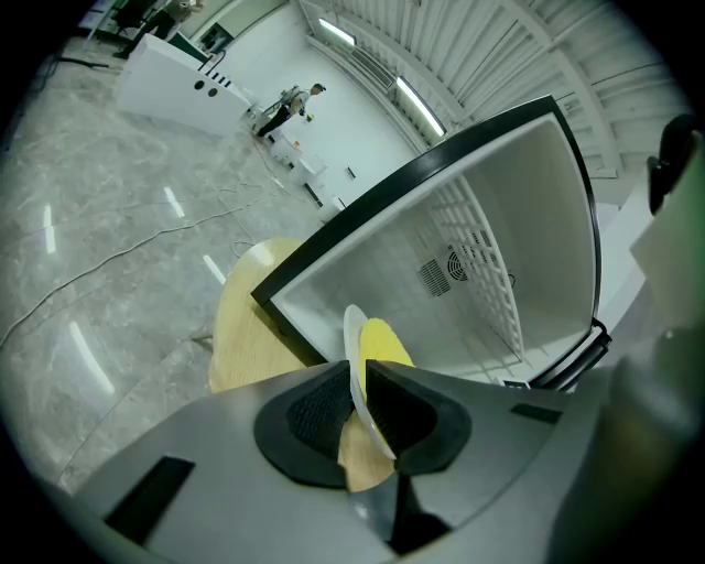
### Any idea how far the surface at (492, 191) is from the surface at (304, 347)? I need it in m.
0.453

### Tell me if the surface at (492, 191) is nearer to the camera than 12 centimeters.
no

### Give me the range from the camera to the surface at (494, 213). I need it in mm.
288

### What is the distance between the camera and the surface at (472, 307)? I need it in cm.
37.5

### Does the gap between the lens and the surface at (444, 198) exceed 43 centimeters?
no

